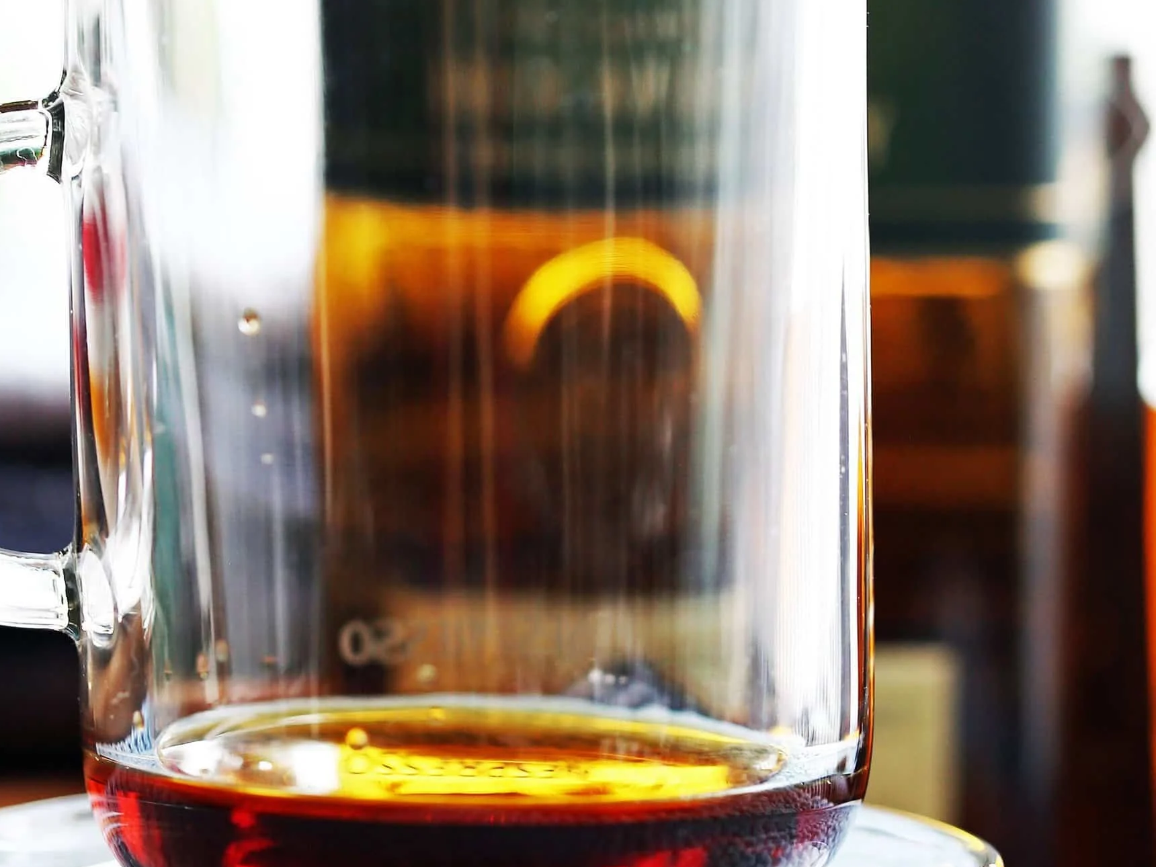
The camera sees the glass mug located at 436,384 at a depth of thirty-eight centimetres.
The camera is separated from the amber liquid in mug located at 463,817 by thirty-seven centimetres.
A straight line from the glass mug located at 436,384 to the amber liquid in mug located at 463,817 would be four centimetres long.
